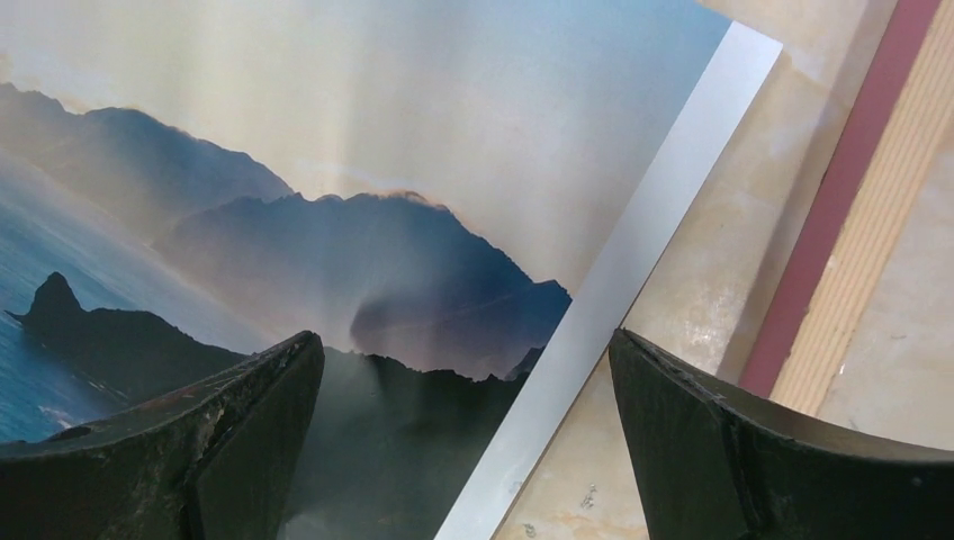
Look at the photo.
- sideways offset of the board strip at pixel (899, 169) from fingertips: Right 13.1 centimeters.
- depth at the board strip at pixel (899, 169): 14.5 centimeters.
